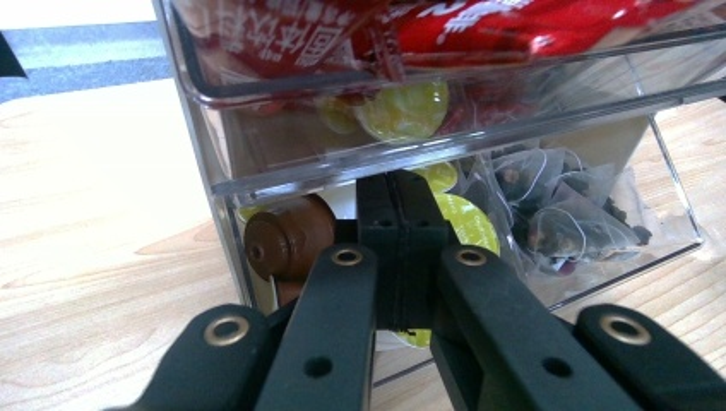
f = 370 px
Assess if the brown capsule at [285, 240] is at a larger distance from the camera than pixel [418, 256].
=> yes
